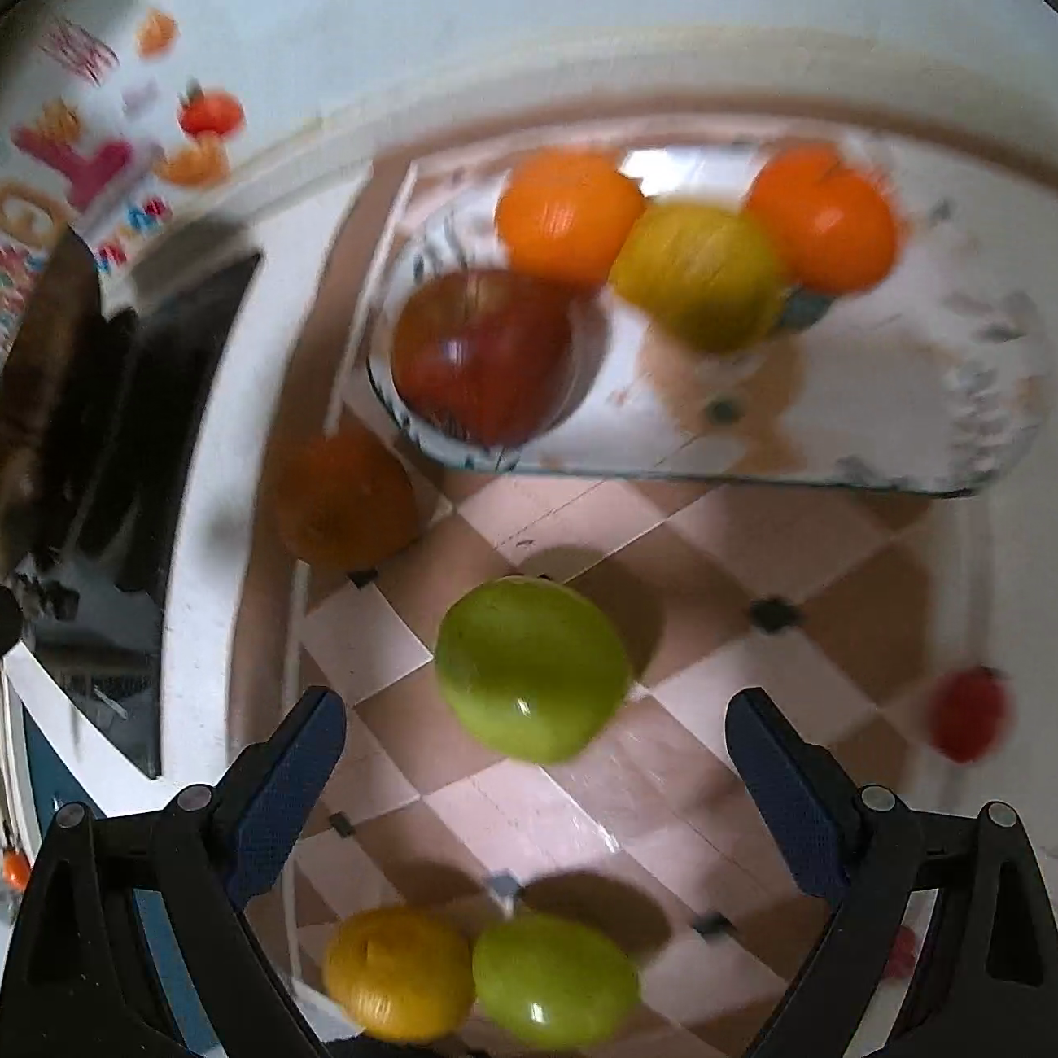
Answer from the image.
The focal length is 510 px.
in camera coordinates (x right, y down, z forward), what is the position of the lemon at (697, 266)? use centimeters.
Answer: (4.7, -8.3, 12.3)
